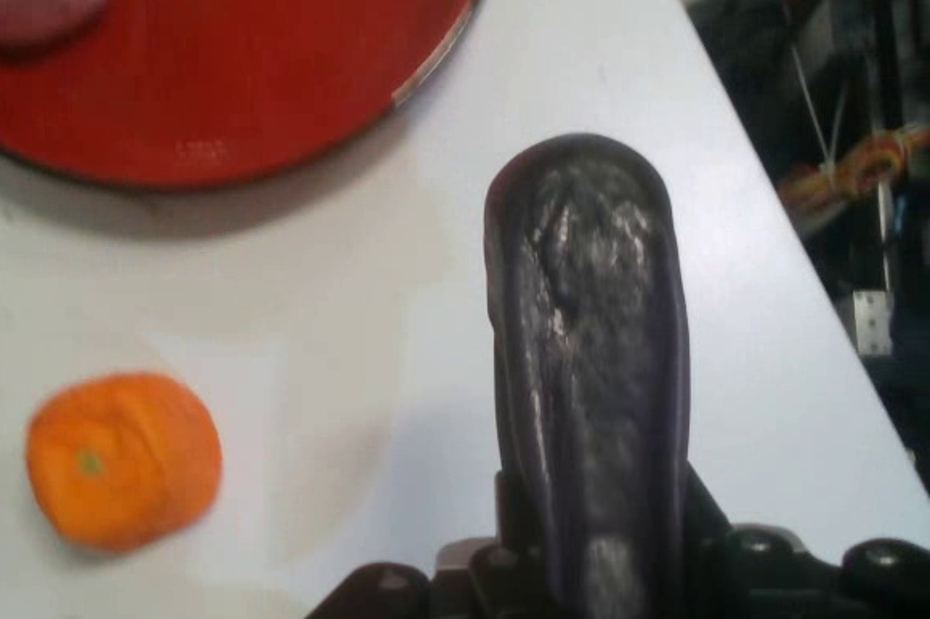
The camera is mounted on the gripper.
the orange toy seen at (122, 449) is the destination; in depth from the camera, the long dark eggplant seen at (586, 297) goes farther
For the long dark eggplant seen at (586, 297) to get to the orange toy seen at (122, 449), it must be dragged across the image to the left.
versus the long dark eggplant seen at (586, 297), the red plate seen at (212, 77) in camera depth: farther
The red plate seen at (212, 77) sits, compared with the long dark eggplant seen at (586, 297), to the left in the photo.
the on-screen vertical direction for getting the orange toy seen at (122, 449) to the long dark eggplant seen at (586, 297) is up
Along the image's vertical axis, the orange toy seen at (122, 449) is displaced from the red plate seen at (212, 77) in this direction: down.
